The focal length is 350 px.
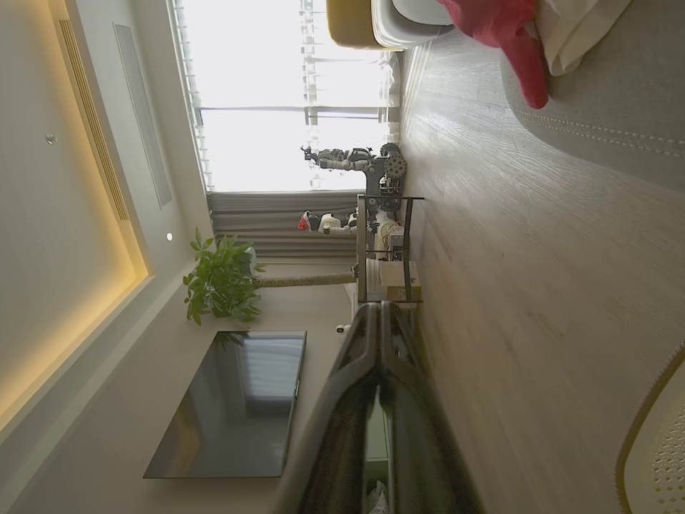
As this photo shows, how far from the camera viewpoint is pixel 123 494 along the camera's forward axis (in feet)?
7.51

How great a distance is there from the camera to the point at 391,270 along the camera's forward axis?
2611 mm

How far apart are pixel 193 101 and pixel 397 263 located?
303.8 centimetres

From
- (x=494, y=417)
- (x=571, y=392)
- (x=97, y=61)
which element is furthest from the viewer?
(x=97, y=61)

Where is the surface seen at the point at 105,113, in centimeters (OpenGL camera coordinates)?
(-204.9, 125.1, -322.1)

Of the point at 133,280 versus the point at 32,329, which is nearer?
the point at 32,329

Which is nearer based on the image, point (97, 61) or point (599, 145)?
point (599, 145)

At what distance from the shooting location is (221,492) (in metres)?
2.21

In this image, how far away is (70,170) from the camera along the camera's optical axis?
3062mm

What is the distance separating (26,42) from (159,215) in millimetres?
1797

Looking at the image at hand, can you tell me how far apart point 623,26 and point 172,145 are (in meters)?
4.64

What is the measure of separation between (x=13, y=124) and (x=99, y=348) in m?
1.75

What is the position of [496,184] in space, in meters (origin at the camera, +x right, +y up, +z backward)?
(0.533, 0.249, -1.174)

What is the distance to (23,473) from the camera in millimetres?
2252

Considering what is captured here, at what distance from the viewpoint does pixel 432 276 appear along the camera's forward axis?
2.23 meters

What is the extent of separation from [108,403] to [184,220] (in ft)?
7.49

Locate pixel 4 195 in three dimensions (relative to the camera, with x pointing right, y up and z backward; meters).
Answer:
(-2.258, 0.410, -2.504)

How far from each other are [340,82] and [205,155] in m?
1.82

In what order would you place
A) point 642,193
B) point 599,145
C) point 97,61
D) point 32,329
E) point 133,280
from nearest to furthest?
point 599,145
point 642,193
point 32,329
point 97,61
point 133,280

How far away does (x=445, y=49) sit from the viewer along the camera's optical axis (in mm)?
1793

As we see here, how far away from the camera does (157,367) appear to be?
3.27m

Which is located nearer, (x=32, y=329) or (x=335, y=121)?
(x=32, y=329)

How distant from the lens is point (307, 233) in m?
4.29
